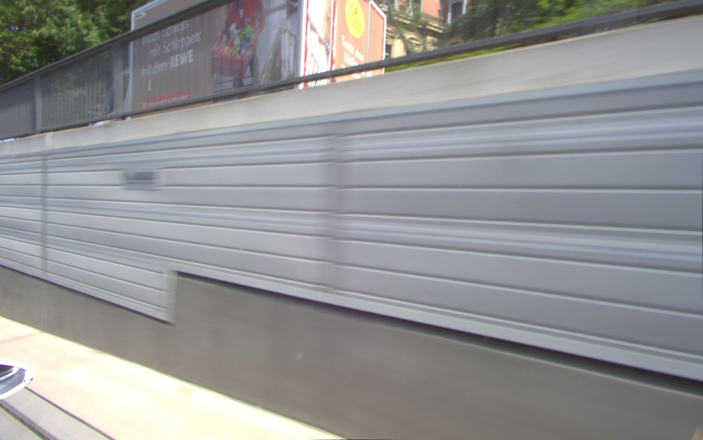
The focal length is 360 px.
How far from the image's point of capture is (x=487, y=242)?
195 centimetres

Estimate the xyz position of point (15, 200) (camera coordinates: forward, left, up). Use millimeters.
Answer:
(5767, 5396, 400)

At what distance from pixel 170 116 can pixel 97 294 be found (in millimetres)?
2364

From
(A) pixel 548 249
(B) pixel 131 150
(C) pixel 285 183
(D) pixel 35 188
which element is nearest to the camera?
(A) pixel 548 249

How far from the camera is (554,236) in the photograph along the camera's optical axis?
1807 millimetres

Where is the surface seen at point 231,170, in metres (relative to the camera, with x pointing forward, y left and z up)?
(3.03, 1.01, 0.46)

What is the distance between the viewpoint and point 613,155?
5.51 ft

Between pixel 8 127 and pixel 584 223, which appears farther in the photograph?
pixel 8 127

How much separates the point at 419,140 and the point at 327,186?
71 cm

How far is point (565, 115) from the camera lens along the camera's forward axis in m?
1.76

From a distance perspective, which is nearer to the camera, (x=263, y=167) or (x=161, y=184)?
(x=263, y=167)

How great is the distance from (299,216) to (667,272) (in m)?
2.08

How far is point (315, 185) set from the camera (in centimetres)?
257

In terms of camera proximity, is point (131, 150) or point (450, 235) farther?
point (131, 150)

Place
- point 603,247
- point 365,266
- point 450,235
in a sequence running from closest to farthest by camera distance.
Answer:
point 603,247
point 450,235
point 365,266

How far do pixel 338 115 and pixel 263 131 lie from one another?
26.8 inches

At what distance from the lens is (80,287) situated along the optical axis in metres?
4.58

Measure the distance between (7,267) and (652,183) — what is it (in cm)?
847

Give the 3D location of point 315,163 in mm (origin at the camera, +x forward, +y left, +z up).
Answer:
(2578, 263, 434)

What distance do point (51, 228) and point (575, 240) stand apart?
20.3 feet

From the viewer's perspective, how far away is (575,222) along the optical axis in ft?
5.78

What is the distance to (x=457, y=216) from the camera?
2.03 m

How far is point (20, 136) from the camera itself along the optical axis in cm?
628
